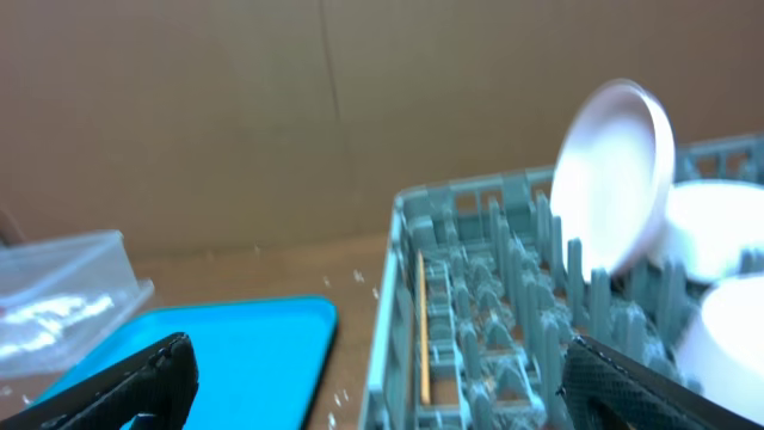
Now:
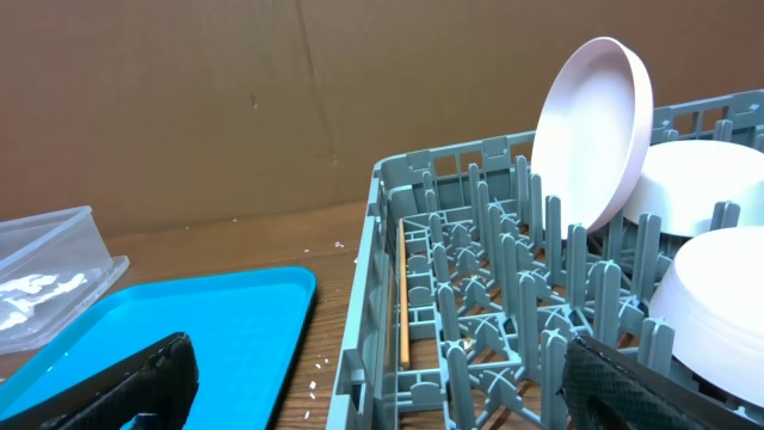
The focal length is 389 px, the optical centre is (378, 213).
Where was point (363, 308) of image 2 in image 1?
[386, 347]
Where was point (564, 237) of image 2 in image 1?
[586, 281]
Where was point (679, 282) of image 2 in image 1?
[707, 332]
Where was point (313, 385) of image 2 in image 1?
[333, 422]
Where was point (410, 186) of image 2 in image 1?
[430, 223]
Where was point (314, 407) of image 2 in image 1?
out of view
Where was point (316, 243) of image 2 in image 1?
[337, 274]
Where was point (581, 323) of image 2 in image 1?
hidden
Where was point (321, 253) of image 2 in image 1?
[342, 286]
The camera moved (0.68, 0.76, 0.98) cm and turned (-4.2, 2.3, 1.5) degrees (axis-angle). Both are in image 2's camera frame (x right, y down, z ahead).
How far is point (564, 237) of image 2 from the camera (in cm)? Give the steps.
In image 1: (586, 281)
Lens distortion: small
Corrected for the turn = (586, 281) rotated by (4.2, -2.3, -1.5) degrees = (566, 246)
Disparity in y = 246 - 237 = 9 px, too small to triangulate
Depth ~ 36.0 cm
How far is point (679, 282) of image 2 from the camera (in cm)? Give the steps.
In image 1: (707, 332)
Lens distortion: small
Corrected for the turn = (707, 332) rotated by (4.2, -2.3, -1.5) degrees = (678, 290)
Disparity in y = 290 - 282 = 8 px, too small to triangulate
Depth ~ 23.3 cm
